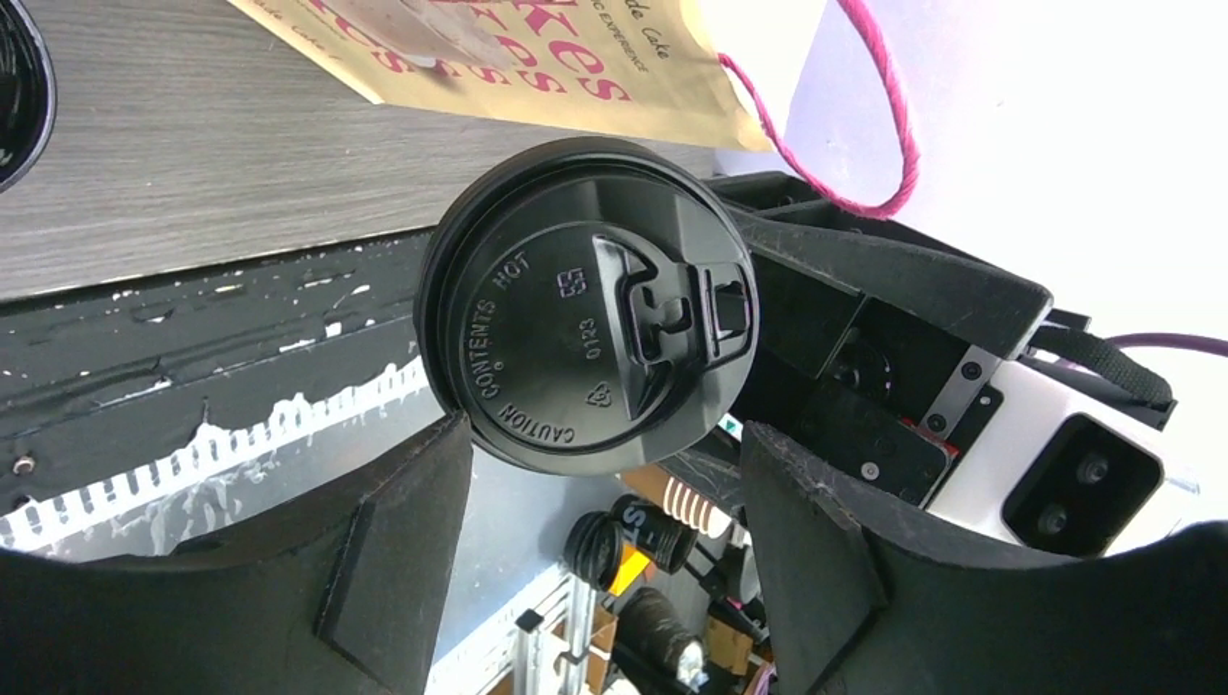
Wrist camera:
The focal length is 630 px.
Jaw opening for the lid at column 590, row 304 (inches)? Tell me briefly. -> In reality, the lid at column 590, row 304 is 3.3 in wide.
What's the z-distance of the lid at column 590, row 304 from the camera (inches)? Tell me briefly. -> The lid at column 590, row 304 has a depth from the camera of 5.9 in.
